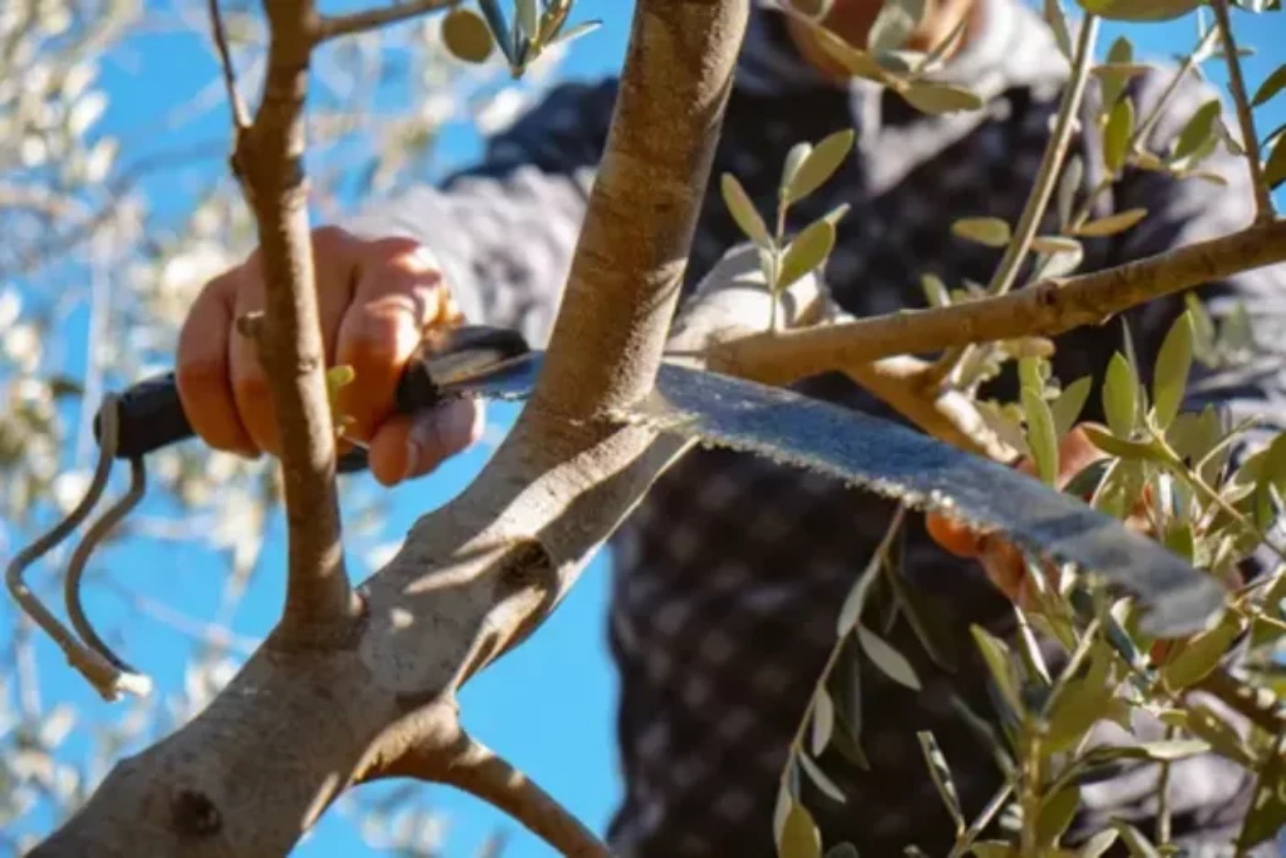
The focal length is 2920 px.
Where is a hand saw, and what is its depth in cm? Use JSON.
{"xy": [772, 437], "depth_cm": 89.6}
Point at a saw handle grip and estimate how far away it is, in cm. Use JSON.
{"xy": [415, 390], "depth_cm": 113.8}
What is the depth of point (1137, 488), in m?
0.975
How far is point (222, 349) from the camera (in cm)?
120.9
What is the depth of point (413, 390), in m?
1.139
